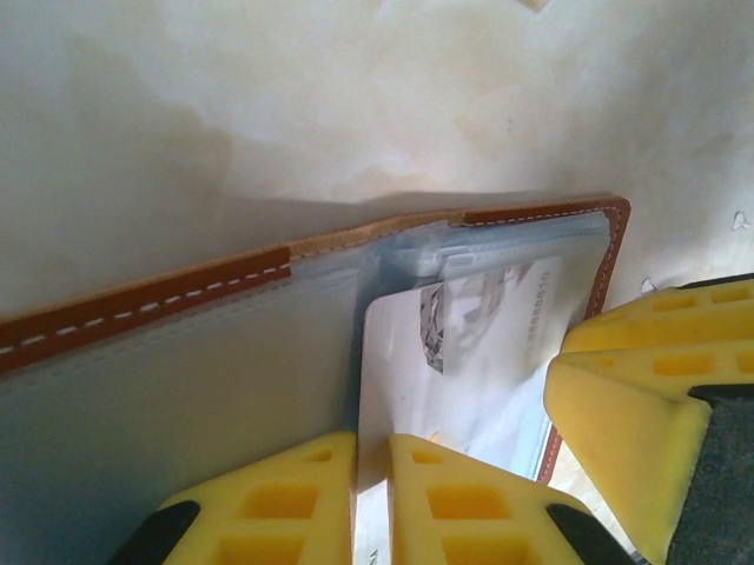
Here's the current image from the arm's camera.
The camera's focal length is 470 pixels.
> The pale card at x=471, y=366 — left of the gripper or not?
no
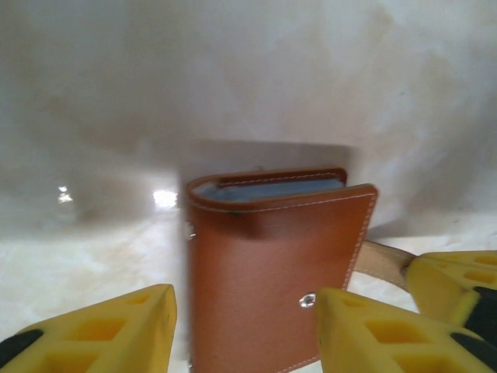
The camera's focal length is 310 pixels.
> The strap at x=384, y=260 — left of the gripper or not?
no
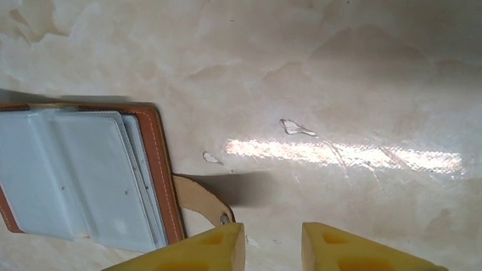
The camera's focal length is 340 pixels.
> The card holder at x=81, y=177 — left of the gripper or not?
yes
